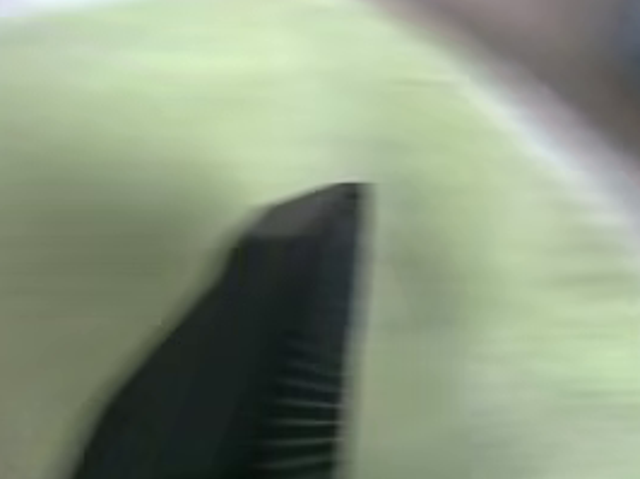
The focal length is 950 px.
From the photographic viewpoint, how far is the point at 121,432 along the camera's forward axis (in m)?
0.069

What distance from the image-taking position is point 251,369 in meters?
0.070

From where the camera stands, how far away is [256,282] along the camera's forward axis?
0.078 meters

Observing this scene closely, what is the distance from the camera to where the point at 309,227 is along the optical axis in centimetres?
8.6

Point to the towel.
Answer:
(494, 280)

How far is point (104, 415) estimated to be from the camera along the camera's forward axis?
71 mm

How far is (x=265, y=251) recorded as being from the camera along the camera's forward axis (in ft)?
0.268

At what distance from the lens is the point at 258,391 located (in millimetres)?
69

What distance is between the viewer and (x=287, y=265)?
0.080 m

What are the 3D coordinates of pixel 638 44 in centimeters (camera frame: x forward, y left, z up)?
(33.3, -11.7, 7.2)
